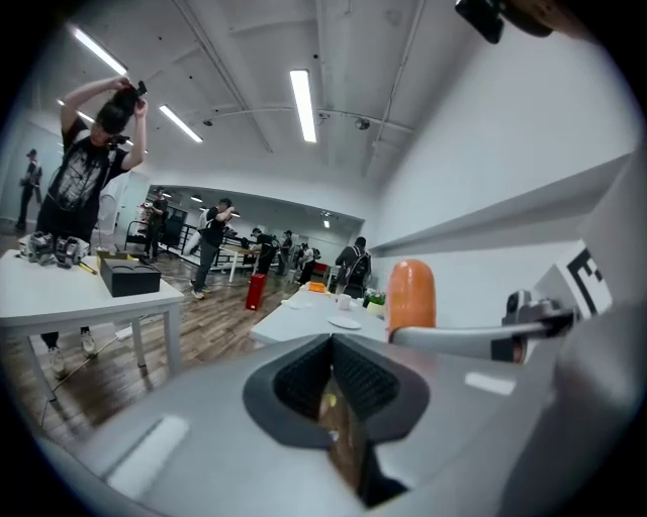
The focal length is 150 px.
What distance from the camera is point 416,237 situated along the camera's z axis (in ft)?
4.609

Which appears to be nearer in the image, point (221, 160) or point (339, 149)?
point (339, 149)

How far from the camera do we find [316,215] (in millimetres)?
4867

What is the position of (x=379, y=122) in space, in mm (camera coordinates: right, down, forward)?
(697, -1783, 1555)

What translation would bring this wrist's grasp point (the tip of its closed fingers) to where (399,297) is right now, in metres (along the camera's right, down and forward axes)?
(0.049, -0.023, 0.000)

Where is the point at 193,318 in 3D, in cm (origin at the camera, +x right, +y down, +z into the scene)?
(-149.0, 68.1, 133.1)

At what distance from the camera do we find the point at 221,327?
1409 mm

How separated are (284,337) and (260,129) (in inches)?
143.24

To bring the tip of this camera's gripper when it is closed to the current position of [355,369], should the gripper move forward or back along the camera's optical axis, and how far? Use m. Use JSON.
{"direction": "back", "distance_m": 0.031}

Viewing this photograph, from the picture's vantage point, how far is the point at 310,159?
3196mm

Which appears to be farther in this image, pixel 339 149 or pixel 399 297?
pixel 339 149

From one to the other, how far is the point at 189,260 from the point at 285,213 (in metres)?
3.121

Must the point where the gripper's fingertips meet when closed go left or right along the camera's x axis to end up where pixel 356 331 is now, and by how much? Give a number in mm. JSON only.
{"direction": "right", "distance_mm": 133}

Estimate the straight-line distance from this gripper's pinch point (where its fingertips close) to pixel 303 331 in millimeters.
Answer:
512

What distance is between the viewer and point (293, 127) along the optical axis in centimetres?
236.0

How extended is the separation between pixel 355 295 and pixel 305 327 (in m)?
1.557

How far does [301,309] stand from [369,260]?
5.126 ft

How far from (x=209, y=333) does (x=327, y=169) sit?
11.909 feet

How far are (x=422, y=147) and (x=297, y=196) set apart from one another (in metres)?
2.502

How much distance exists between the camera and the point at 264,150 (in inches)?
124.17

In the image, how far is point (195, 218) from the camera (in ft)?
13.354

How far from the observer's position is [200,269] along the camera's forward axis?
74.02 inches

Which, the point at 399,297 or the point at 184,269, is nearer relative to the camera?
the point at 399,297

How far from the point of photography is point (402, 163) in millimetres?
1942

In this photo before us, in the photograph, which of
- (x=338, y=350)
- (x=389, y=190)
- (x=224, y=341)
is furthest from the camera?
(x=389, y=190)

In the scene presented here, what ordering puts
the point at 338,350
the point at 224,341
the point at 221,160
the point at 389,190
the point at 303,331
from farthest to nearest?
the point at 221,160
the point at 389,190
the point at 224,341
the point at 303,331
the point at 338,350

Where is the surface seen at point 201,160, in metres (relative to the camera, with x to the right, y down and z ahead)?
(-3.437, -2.714, 3.081)
